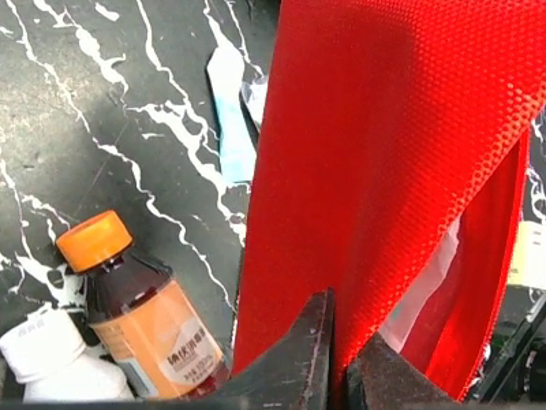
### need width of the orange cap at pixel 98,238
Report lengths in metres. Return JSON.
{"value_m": 0.019}

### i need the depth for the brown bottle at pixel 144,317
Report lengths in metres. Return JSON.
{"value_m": 0.237}

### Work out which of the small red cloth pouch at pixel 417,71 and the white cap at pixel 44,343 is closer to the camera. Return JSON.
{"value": "small red cloth pouch"}

